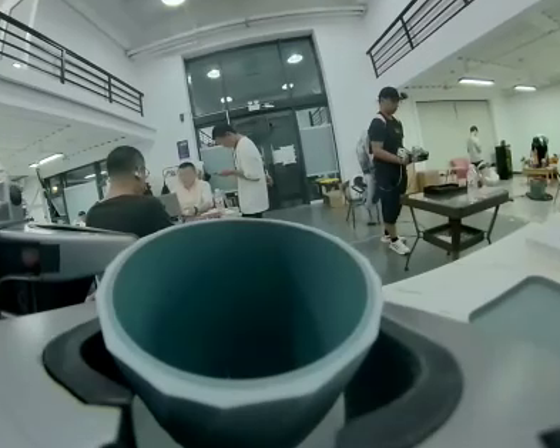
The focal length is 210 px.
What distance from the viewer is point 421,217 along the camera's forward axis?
10.244 ft

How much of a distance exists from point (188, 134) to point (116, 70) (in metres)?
2.383

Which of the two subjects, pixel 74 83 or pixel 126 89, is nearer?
pixel 74 83

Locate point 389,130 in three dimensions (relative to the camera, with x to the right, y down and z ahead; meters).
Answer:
(1.204, -0.955, 2.112)

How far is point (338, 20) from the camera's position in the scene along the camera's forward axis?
427.4 cm

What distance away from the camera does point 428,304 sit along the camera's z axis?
383 millimetres

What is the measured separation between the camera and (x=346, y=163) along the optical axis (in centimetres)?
520.8

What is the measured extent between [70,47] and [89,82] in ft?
2.650

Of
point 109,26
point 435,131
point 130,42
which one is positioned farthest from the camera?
point 435,131

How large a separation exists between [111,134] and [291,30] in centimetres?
509.1

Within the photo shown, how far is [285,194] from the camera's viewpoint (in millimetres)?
5563

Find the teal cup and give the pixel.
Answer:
[237, 326]

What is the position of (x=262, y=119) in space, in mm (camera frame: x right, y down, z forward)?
(-374, -2642, 5053)

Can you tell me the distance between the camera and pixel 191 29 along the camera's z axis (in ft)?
12.503

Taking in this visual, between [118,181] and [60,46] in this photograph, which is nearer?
[118,181]

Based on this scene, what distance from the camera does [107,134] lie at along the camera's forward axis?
3358mm

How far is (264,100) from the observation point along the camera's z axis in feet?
16.260

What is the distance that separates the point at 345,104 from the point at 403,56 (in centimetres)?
178.4
